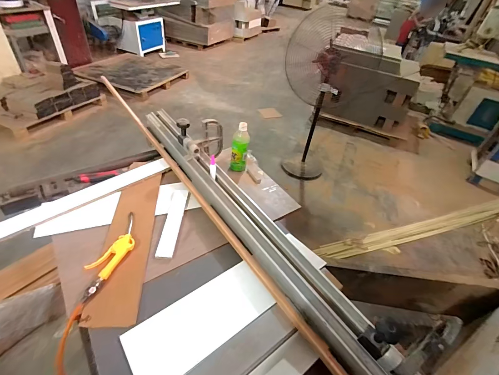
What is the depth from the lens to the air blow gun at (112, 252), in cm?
73.4
